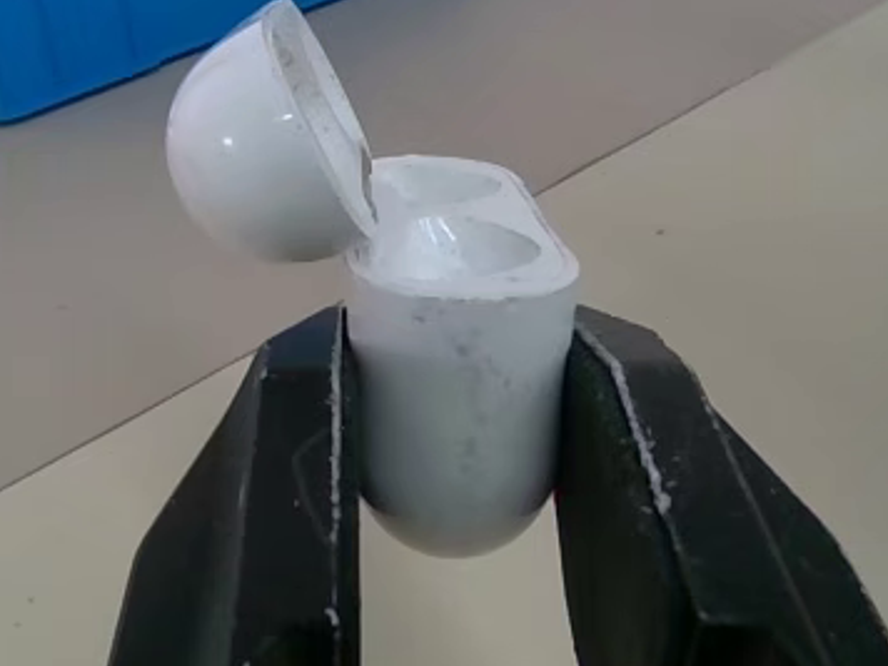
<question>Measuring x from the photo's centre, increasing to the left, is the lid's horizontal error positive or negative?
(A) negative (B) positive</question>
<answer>B</answer>
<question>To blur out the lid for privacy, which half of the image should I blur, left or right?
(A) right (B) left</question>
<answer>B</answer>
